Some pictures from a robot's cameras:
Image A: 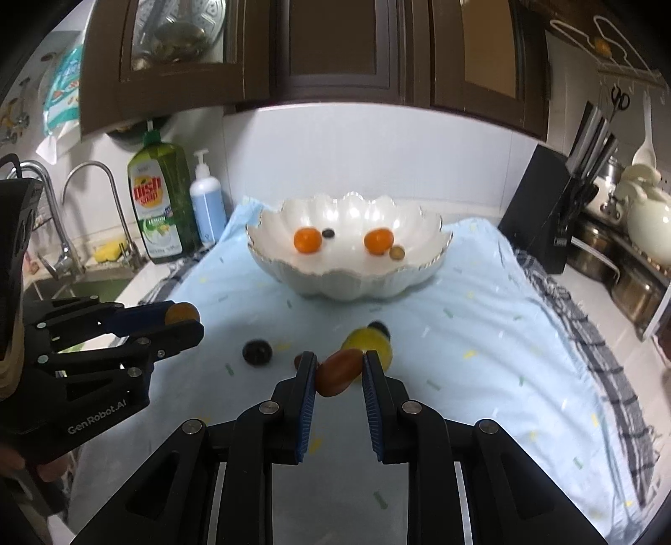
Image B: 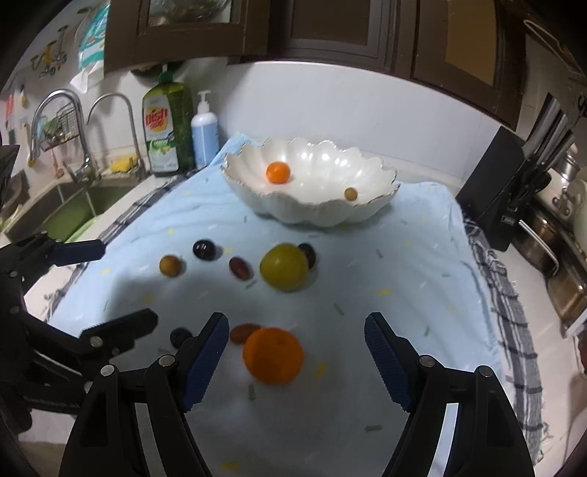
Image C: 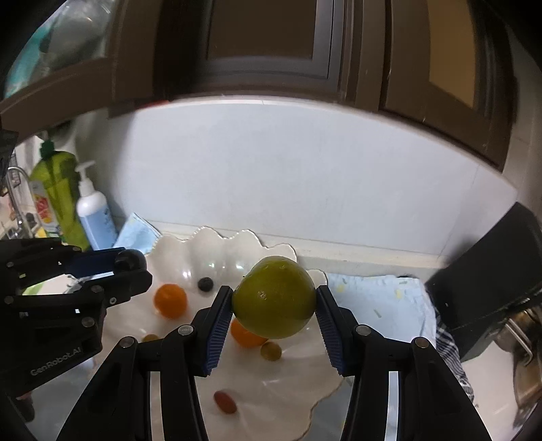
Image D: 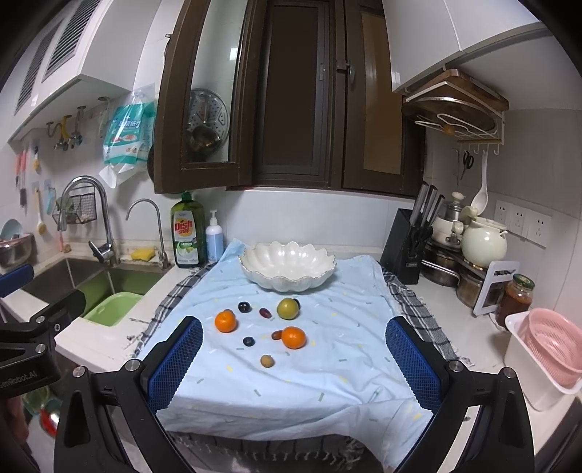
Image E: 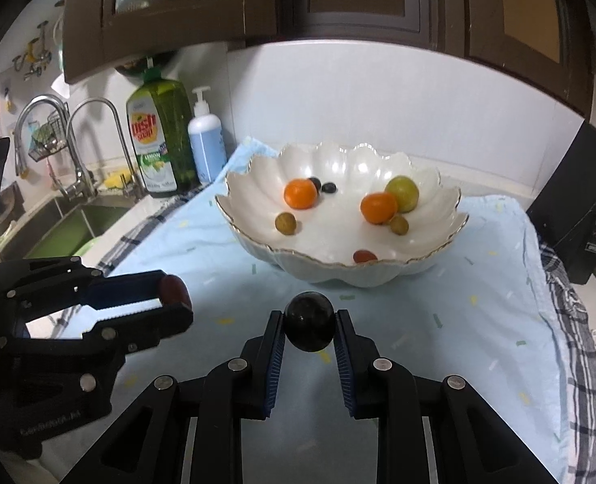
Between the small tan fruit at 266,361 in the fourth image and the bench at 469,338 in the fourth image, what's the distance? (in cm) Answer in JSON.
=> {"answer_cm": 47.3}
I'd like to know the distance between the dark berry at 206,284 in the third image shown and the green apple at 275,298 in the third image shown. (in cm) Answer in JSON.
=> {"answer_cm": 20.5}
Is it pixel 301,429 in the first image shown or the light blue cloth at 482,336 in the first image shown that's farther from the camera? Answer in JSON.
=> {"answer": "light blue cloth at 482,336 in the first image shown"}
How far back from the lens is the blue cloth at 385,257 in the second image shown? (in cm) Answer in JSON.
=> {"answer_cm": 27.8}
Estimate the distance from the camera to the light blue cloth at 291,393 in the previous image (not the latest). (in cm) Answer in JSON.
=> {"answer_cm": 29.2}
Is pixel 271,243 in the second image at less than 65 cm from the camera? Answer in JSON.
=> {"answer": true}
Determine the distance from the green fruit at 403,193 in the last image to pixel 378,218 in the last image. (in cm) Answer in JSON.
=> {"answer_cm": 5.1}
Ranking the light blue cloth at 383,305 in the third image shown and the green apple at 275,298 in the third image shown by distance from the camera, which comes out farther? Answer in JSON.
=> {"answer": "light blue cloth"}
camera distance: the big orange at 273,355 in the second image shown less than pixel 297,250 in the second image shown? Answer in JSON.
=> {"answer": true}
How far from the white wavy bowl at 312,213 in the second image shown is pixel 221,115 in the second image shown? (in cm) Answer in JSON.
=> {"answer_cm": 38.5}
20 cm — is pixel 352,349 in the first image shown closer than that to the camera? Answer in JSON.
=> {"answer": true}
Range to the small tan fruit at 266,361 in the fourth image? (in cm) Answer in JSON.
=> {"answer_cm": 34.7}
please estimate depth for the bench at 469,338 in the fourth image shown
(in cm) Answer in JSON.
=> {"answer_cm": 38.6}
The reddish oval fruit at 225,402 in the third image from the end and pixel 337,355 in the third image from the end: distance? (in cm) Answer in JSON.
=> {"answer_cm": 15.4}
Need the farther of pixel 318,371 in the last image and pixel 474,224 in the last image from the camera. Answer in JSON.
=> {"answer": "pixel 474,224 in the last image"}
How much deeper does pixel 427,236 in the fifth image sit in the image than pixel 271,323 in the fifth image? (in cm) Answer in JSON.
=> {"answer_cm": 14.2}
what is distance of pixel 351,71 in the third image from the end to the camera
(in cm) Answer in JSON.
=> {"answer_cm": 24.4}
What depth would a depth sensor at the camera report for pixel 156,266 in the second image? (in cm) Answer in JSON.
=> {"answer_cm": 23.8}
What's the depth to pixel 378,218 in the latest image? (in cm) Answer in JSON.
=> {"answer_cm": 29.1}
